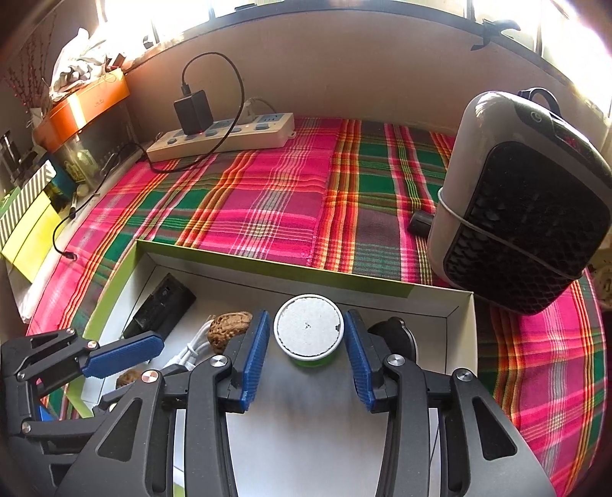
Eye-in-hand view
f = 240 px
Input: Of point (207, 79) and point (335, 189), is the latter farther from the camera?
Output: No
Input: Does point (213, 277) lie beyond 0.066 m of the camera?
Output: Yes
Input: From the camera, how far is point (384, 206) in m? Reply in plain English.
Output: Roughly 0.200 m from the viewpoint.
